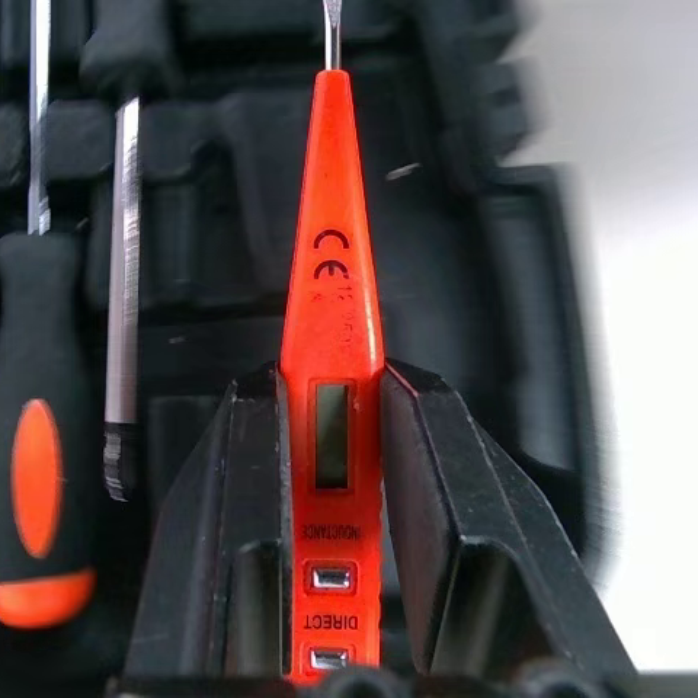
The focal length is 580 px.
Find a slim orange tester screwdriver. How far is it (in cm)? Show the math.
Pixel: (330, 351)
Edges: (282, 342), (383, 342)
Apparent size = 383 - 282 = 101 px
Physical size ~ 1.6 cm
Distance = focal length * physical size / apparent size = 580 * 1.6 / 101 = 9.2 cm
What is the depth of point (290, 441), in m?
0.09
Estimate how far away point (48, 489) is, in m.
0.11
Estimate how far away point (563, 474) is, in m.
0.12
